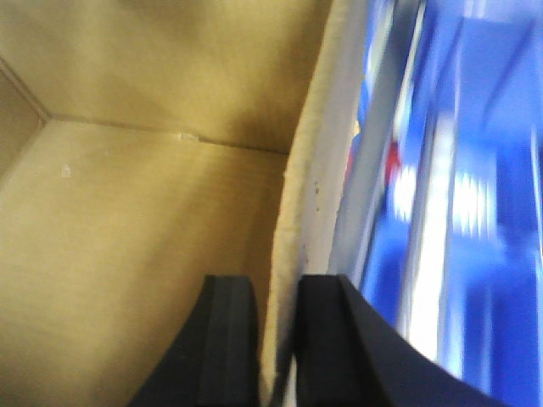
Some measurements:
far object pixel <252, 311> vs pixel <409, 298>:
Pixel <409, 298>
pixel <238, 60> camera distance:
27 centimeters
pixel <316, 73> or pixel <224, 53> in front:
Pixel <316, 73>
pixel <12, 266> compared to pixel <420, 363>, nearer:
Pixel <420, 363>
